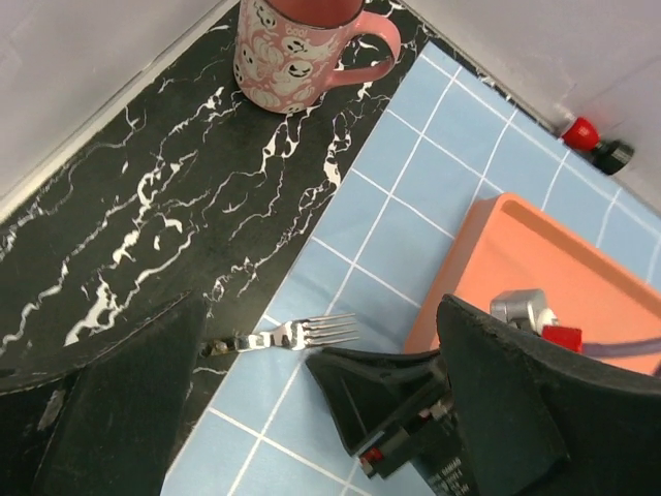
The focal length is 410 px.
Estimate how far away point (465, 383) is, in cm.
11.9
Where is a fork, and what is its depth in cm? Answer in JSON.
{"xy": [296, 335], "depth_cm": 34.0}
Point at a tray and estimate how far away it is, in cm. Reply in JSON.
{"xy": [510, 247], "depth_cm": 41.2}
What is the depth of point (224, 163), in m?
0.357
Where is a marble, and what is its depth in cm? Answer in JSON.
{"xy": [200, 191], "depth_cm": 34.6}
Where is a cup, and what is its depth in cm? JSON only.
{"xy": [292, 41], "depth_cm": 28.6}
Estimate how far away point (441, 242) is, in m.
0.402
